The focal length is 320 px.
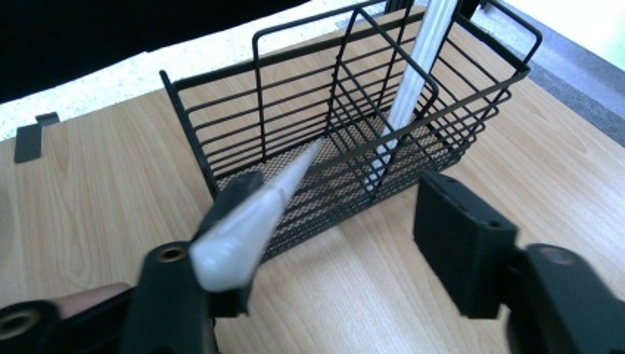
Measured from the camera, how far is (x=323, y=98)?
35.5cm

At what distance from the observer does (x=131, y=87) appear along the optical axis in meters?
1.249

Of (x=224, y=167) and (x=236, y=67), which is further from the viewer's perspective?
(x=224, y=167)

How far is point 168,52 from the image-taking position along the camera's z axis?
4.439 feet

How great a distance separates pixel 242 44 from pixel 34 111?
2.693ft

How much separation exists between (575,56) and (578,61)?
0.91 inches

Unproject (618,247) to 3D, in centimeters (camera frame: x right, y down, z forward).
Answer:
(26.1, 6.0, 27.1)

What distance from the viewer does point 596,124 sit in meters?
1.223

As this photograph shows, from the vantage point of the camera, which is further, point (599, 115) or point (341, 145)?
point (599, 115)

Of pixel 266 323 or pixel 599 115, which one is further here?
pixel 599 115

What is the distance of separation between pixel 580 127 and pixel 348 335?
33.5 cm

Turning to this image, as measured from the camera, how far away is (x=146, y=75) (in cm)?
128.7

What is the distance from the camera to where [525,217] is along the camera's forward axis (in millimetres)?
284

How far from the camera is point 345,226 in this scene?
27.3 centimetres

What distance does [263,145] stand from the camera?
0.254 metres

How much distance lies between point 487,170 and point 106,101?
1342mm

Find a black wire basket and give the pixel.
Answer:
[354, 133]

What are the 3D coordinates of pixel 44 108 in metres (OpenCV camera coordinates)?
(-0.990, -0.252, 1.179)
